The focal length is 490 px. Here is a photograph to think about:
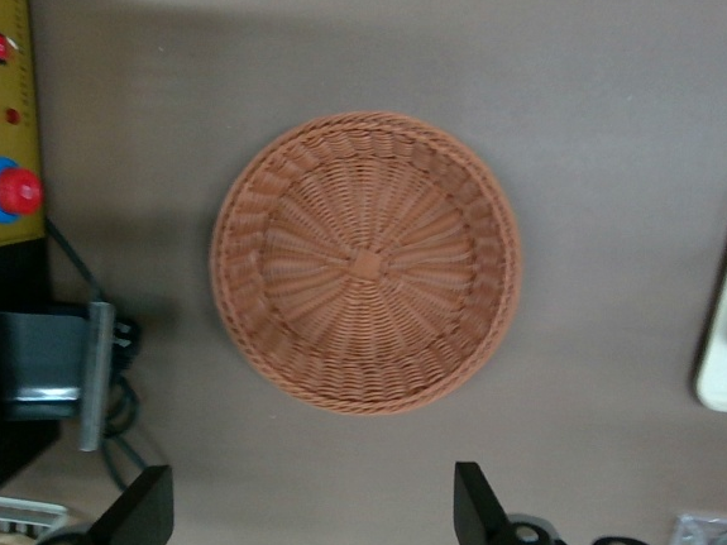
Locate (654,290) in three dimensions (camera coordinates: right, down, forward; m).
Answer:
(0.313, 0.019, 0.513)

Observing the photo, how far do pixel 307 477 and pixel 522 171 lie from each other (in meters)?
0.416

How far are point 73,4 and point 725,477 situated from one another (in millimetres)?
860

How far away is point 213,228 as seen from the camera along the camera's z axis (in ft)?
1.681

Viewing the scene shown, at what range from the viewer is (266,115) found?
489 mm

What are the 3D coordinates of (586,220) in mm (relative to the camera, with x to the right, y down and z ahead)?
(232, -54, 501)

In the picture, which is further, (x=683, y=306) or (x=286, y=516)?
(x=286, y=516)

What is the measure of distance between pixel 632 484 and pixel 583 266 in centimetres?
27.5

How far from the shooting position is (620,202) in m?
0.496

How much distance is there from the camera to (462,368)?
48.8 centimetres

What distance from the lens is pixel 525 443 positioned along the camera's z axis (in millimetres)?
553

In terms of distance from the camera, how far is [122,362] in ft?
1.725

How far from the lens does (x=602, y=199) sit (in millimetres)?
496

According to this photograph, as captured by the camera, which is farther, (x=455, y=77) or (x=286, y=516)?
(x=286, y=516)

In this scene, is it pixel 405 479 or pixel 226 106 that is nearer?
pixel 226 106

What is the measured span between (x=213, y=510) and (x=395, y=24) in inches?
22.45

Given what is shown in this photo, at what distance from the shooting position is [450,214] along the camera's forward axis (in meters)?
0.490

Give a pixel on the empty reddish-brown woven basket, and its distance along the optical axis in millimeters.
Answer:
[366,262], 501 millimeters
